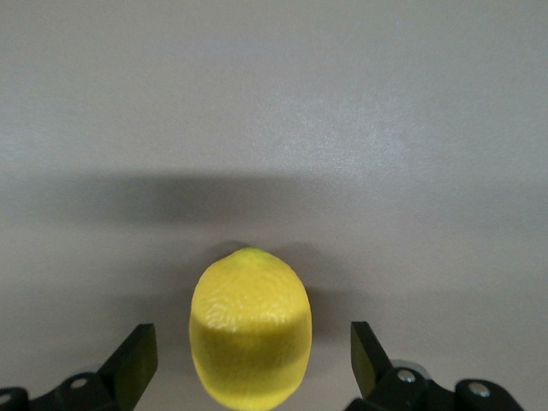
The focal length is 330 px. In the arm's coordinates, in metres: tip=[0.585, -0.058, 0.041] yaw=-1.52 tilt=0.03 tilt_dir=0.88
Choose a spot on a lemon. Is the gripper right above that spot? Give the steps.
Lemon: at (252, 330)
Going straight down, the gripper lands at: (254, 327)
Offset right in the picture ≈ -0.001 m
Offset up in the picture ≈ 0.001 m
Picture right, in the arm's axes = (cos(yaw), sin(yaw)) = (cos(-1.52), sin(-1.52)) = (0.051, -0.999)
Picture up, in the arm's axes = (-sin(yaw), cos(yaw)) = (0.999, 0.051)
Move = offset right × picture right + offset up × picture up = -0.001 × (0.051, -0.999) + 0.001 × (0.999, 0.051) = (0.001, 0.001) m
Goal = tip + move = (0.585, -0.058) + (0.001, 0.001) = (0.586, -0.057) m
Distance to move = √(0.001² + 0.001²) = 0.001 m
Lined up (within 0.02 m)? 0.001 < 0.02, so yes
